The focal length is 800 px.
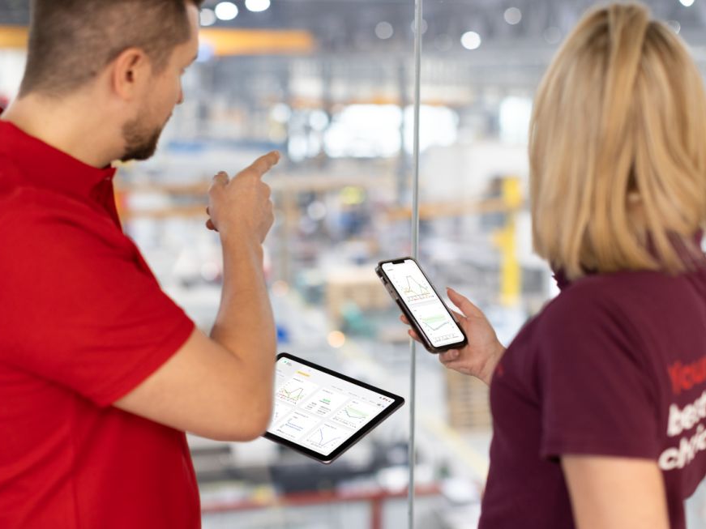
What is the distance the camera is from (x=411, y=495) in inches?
60.7

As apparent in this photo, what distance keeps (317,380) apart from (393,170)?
11794 mm

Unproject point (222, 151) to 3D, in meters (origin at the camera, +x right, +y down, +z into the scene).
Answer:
(-1.47, -1.27, 8.97)

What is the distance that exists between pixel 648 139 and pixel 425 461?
30.2 feet

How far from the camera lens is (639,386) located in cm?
78

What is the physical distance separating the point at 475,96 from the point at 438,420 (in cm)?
414

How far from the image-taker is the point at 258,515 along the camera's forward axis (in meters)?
7.01

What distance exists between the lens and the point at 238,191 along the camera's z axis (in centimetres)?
109

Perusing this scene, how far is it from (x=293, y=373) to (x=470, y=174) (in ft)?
36.6

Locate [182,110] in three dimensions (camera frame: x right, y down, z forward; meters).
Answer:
(-1.84, -1.67, 8.64)

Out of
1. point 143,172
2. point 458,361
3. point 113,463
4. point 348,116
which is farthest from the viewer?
point 348,116

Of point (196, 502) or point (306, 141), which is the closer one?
point (196, 502)

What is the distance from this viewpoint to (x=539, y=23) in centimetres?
778

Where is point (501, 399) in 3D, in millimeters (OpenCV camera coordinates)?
(164, 150, 882)

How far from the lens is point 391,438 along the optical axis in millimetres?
9188

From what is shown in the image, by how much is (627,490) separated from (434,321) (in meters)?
0.52

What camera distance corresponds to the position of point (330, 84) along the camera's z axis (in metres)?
10.7

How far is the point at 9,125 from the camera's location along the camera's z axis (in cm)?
94

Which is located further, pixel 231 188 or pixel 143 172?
pixel 143 172

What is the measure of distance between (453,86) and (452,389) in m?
4.08

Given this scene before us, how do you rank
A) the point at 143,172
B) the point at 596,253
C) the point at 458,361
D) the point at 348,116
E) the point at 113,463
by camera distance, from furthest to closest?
the point at 348,116
the point at 143,172
the point at 458,361
the point at 113,463
the point at 596,253

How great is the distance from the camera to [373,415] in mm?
1221

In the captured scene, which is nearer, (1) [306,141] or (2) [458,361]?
(2) [458,361]
